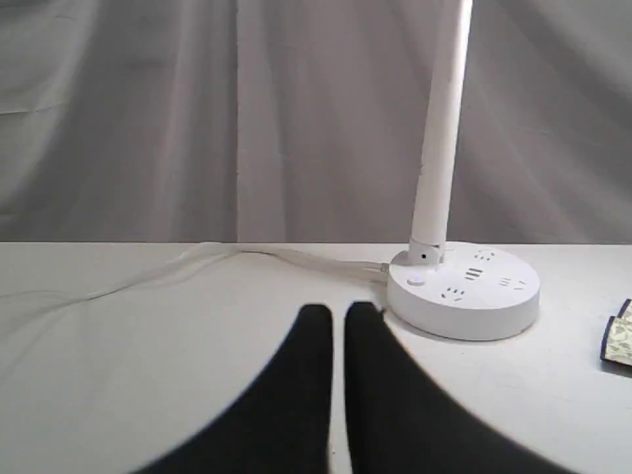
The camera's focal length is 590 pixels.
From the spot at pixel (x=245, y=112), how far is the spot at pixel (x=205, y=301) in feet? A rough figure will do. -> 3 ft
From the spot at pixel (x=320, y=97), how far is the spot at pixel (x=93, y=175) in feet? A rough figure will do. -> 2 ft
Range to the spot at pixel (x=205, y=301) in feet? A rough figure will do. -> 2 ft
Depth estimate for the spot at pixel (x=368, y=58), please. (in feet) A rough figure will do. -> 4 ft
